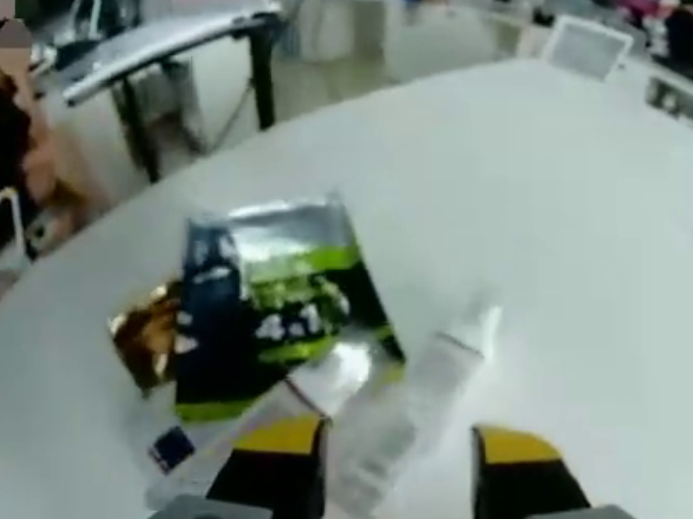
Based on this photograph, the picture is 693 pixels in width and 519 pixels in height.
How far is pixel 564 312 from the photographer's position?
0.184m

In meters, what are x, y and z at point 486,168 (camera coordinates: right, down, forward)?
(0.128, -0.086, 0.304)

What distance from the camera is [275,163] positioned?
1.045 ft

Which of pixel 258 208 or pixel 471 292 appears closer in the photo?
pixel 471 292

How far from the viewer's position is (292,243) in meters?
0.230

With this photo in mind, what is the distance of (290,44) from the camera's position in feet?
9.395

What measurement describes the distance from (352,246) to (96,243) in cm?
22.6

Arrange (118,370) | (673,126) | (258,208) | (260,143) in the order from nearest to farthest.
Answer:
(118,370) → (258,208) → (260,143) → (673,126)

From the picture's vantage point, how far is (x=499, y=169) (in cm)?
30.2

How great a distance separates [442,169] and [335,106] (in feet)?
0.636

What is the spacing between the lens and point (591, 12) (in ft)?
7.852

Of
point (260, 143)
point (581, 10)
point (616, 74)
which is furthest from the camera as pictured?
point (581, 10)

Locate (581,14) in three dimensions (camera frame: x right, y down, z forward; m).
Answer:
(2.343, -2.637, 2.451)

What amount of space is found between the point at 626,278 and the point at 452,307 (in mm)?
141

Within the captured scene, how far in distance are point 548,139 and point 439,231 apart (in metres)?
0.243

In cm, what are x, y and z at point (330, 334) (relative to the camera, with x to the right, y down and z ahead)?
(-0.9, 3.8, 18.1)

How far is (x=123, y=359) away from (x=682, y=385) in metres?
0.337

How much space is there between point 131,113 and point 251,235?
1140 mm

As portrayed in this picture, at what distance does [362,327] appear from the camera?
0.182m

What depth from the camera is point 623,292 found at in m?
0.189

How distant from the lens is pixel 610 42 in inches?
39.80

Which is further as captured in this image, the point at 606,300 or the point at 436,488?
the point at 606,300

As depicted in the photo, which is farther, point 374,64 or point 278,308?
point 374,64
